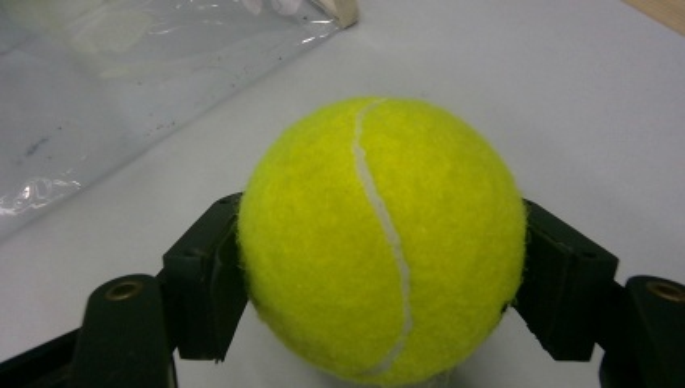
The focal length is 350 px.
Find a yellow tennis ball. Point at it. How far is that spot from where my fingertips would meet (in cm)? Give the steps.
Where the fingertips would meet: at (369, 214), depth ≈ 11.2 cm
Yellow tennis ball: at (382, 220), depth ≈ 6.1 cm
Forward = object depth - fingertip depth = 6.1 - 11.2 = -5.1 cm
Right of the fingertips ≈ -0.2 cm
Down from the fingertips ≈ -0.2 cm
Distance = √(forward² + right² + down²) = √((-5.1)² + (-0.2)² + (-0.2)²) = 5.1 cm
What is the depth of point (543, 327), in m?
0.076
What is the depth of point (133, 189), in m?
0.149
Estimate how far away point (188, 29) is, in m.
0.183
